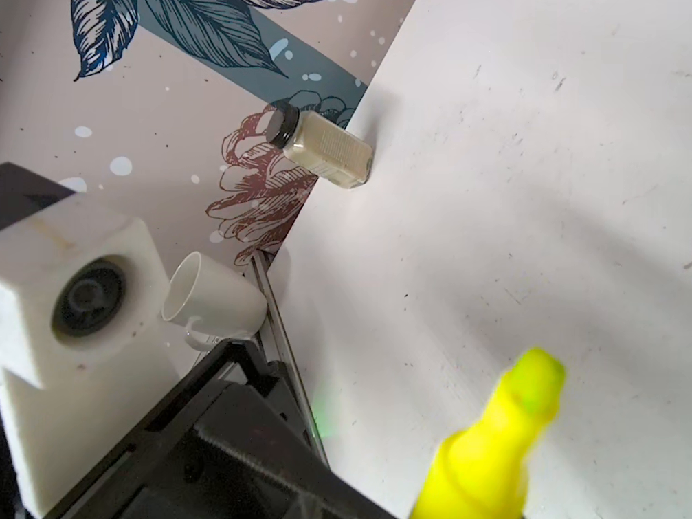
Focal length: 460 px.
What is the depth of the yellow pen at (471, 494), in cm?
6.8
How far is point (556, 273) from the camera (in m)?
0.287
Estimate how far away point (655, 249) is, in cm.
24.6
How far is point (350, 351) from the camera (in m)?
0.428
